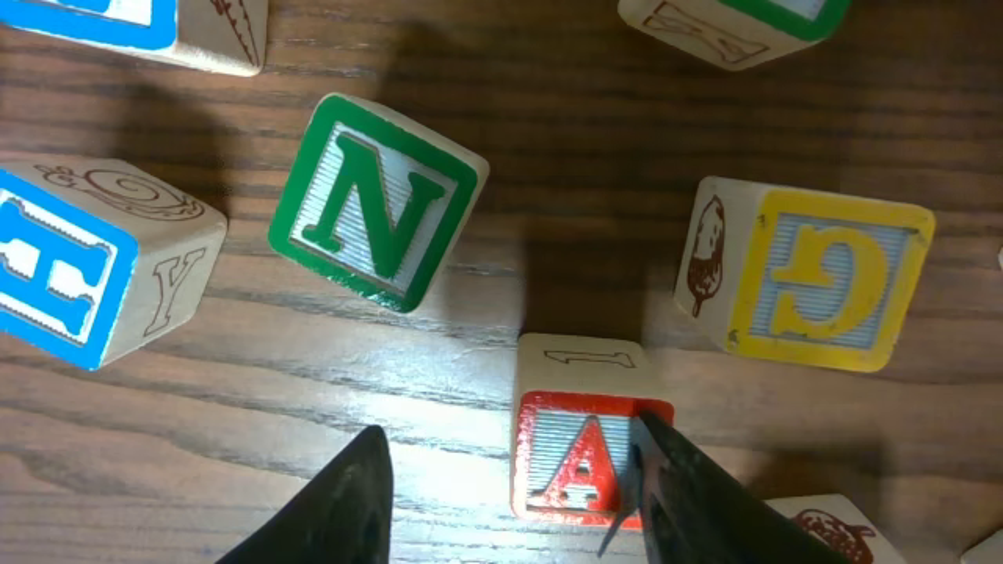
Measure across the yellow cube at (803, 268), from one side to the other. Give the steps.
Real size ≈ 3.0 cm
Edges: (790, 361), (815, 192)
Size in the image = √((815 − 790)² + (361 − 192)²) = 171 px
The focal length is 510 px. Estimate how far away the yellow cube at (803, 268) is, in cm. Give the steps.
Depth = focal length × real size ÷ size in the image = 510 × 3.0 ÷ 171 = 8.9 cm
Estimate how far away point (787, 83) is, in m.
0.107
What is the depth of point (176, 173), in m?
0.117
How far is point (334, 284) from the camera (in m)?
0.123
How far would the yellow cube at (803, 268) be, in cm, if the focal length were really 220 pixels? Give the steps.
Depth = focal length × real size ÷ size in the image = 220 × 3.0 ÷ 171 = 3.9 cm
